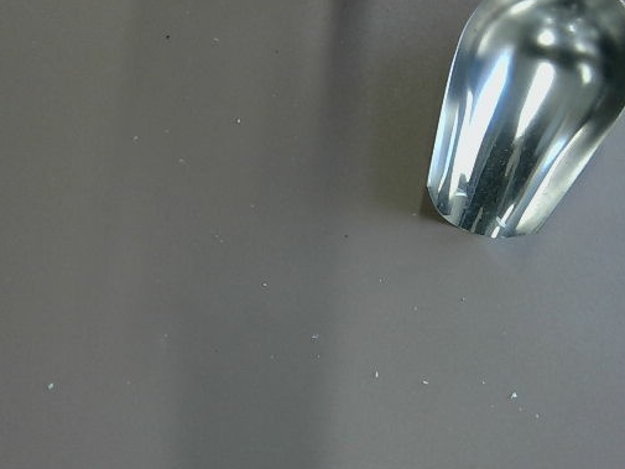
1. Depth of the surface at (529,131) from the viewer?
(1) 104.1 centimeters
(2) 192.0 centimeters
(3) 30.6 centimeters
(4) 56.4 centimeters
(3)
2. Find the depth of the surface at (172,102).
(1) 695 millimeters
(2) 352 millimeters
(2)
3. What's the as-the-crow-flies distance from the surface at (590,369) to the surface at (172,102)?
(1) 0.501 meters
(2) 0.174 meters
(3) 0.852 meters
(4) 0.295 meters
(4)
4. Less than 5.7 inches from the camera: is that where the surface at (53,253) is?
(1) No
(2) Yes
(1)
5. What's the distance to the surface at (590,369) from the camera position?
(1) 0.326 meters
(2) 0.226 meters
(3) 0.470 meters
(1)
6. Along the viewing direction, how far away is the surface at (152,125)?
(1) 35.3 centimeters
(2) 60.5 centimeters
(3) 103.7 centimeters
(1)
